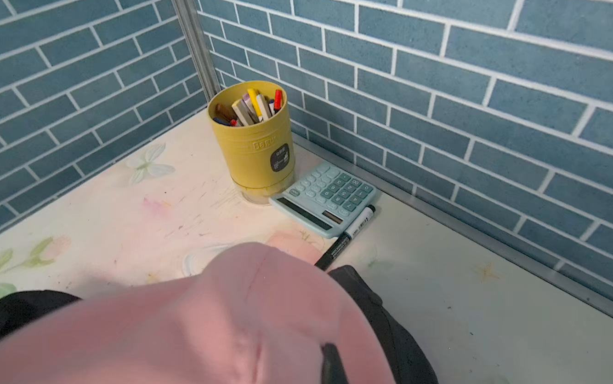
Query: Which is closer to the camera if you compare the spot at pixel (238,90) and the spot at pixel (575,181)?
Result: spot at pixel (575,181)
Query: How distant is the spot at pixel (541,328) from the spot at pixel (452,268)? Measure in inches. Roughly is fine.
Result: 4
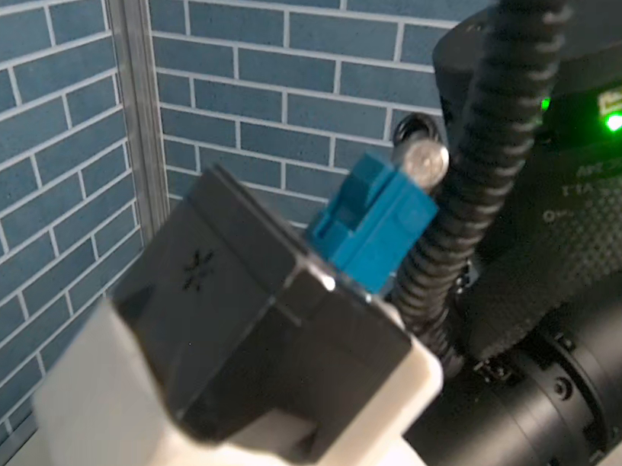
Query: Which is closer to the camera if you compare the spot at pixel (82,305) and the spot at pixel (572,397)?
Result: spot at pixel (572,397)
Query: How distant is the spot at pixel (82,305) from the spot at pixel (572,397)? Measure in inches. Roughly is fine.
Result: 25
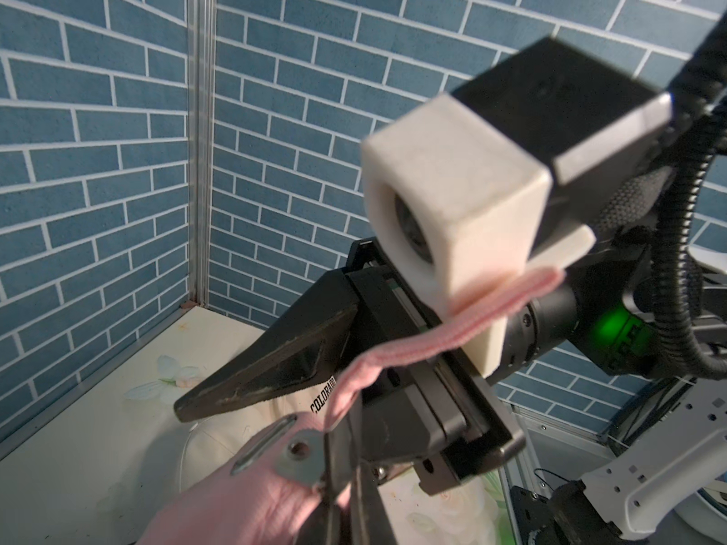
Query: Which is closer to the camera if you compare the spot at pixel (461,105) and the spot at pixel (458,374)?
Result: spot at pixel (461,105)
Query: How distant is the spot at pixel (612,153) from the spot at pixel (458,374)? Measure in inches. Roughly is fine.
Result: 3
